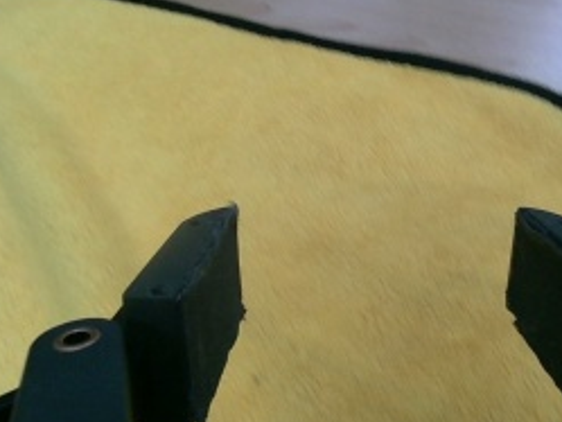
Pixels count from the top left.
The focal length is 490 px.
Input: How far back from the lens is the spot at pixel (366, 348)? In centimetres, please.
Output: 15.6 centimetres
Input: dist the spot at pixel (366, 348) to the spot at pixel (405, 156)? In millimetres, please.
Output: 80 millimetres
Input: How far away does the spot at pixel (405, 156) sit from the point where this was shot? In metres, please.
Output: 0.195 metres
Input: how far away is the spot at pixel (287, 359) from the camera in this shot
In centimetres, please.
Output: 15.8 centimetres
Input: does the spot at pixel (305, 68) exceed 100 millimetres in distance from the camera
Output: Yes
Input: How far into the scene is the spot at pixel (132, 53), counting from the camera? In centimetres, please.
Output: 25.5 centimetres
